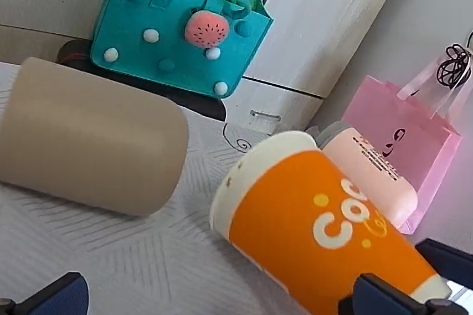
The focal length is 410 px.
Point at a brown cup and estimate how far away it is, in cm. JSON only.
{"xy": [77, 137], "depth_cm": 20.4}
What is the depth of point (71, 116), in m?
0.202
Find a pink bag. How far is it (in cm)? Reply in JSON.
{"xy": [410, 129], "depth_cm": 82.7}
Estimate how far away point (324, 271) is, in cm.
20.0
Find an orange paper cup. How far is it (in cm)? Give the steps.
Location: (283, 204)
Opposite edges: (282, 285), (371, 202)
Size in the image = √((371 − 282)² + (285 − 202)²) = 122 px
True size ≈ 6.6 cm
Depth = focal length × true size ÷ size in the image = 410 × 6.6 ÷ 122 = 22.2 cm
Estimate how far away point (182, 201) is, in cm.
29.0
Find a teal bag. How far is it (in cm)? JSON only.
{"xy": [173, 24], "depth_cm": 65.9}
